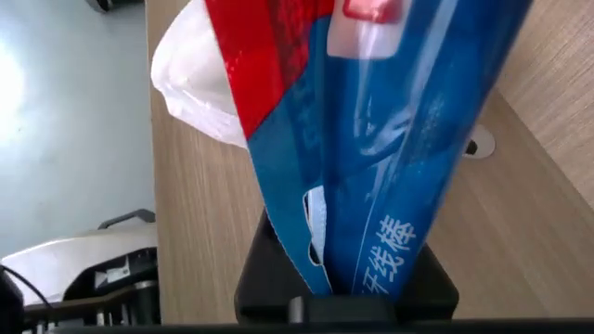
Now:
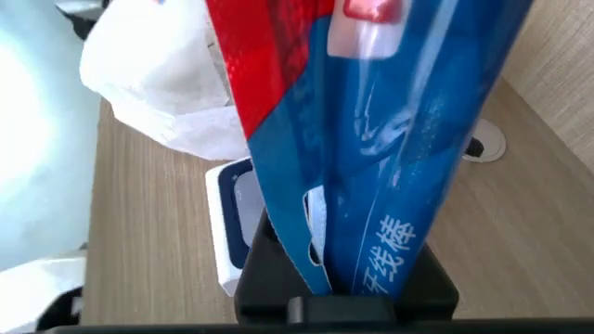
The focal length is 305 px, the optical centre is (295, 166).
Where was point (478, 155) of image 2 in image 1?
[473, 153]
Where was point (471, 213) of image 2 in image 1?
[465, 200]
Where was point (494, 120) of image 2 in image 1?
[486, 124]
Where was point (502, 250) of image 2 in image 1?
[488, 229]
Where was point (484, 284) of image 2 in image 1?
[472, 254]
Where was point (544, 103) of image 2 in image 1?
[527, 111]
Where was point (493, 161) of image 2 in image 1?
[485, 158]
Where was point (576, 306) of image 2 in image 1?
[540, 271]
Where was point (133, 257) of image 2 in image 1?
[195, 230]
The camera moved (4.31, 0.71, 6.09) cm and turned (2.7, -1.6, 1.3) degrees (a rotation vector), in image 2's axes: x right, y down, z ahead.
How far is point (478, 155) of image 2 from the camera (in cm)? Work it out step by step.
In image 1: (473, 153)
Lens distortion: small
Corrected for the turn = (473, 153) rotated by (-2.7, 1.6, -1.3) degrees = (484, 163)
Shift in y = 163 - 155 = 8 px, too small to triangulate
Depth ≈ 30.4 cm
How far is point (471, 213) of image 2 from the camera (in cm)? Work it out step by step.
In image 1: (465, 200)
Lens distortion: small
Corrected for the turn = (465, 200) rotated by (-2.7, 1.6, -1.3) degrees = (478, 211)
Shift in x = 478 - 471 = 7 px, too small to triangulate
Depth ≈ 27.2 cm
